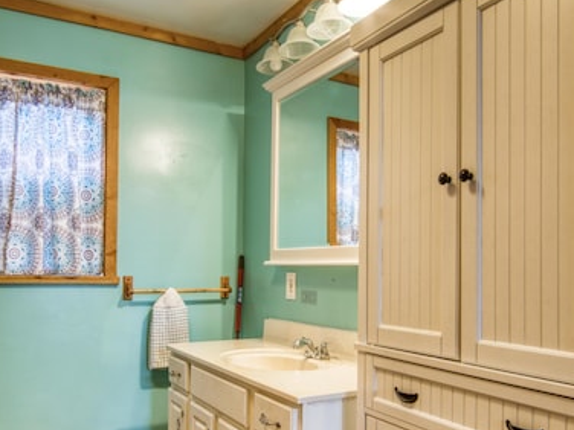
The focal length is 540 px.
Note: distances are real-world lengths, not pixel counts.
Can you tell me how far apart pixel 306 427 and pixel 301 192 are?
4.35 ft

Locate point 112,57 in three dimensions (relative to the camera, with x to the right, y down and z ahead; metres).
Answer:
(-1.00, -0.89, 3.15)

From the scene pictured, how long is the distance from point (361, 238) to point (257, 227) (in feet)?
5.35

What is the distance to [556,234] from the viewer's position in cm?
113

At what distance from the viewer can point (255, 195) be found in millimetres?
3302

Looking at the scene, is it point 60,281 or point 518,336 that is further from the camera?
point 60,281

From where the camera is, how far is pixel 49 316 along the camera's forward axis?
2869mm

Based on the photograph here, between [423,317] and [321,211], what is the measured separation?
1.16 meters

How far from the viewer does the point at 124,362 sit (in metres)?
3.03

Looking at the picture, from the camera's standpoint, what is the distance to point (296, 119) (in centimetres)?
281

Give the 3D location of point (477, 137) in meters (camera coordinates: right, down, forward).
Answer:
(0.46, -0.18, 1.33)

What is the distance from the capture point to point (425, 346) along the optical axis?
4.66 feet

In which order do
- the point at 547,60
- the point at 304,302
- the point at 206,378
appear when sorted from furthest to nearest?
the point at 304,302
the point at 206,378
the point at 547,60

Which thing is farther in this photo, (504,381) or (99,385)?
(99,385)

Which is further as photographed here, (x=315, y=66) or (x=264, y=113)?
(x=264, y=113)

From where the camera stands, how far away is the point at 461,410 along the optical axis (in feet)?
4.29

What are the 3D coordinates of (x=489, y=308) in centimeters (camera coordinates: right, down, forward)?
(48, 22, 127)

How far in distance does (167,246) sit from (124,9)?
1328 mm

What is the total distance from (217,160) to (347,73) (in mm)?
1234

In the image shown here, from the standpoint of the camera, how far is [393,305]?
61.1 inches

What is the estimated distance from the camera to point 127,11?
3082 mm

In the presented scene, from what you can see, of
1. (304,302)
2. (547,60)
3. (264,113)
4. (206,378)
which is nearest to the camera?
(547,60)

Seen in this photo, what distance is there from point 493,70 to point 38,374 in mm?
2649
